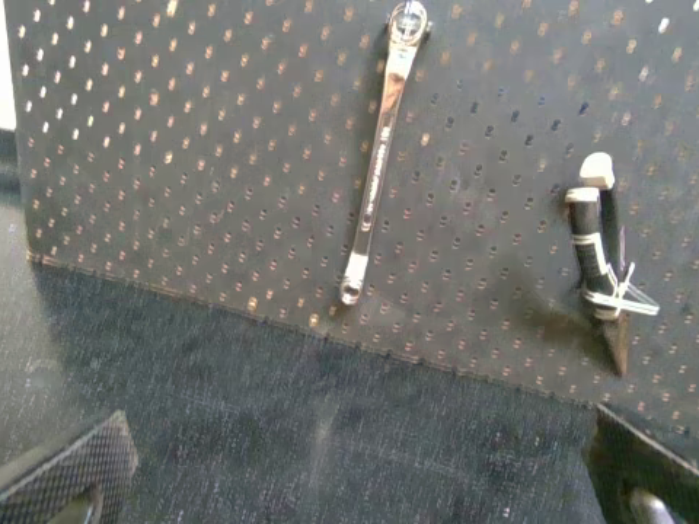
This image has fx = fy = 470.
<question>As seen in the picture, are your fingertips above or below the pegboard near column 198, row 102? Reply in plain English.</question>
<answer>The fingertips appear below the pegboard near column 198, row 102 in the picture.</answer>
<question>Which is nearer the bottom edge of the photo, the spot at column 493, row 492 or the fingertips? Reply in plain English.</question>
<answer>The spot at column 493, row 492 is nearer the bottom of the photo than the fingertips.</answer>
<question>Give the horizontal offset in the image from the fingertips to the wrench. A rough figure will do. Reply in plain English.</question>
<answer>Close to 2 centimetres right.</answer>
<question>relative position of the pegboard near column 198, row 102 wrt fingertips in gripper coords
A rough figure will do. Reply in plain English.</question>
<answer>Move the gripper 12 centimetres left, 3 centimetres up and 27 centimetres forward.</answer>
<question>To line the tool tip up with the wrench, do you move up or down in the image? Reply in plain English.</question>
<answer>Shift up, then it points at the wrench.</answer>
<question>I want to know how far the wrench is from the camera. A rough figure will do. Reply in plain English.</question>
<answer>About 28 centimetres.</answer>
